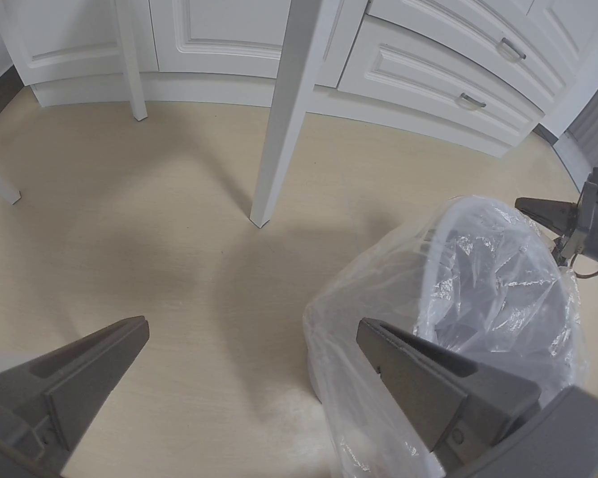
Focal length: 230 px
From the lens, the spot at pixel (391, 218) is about 46 cm away.
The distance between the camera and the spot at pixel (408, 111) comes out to 56 cm.
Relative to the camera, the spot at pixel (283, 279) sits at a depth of 35 cm.
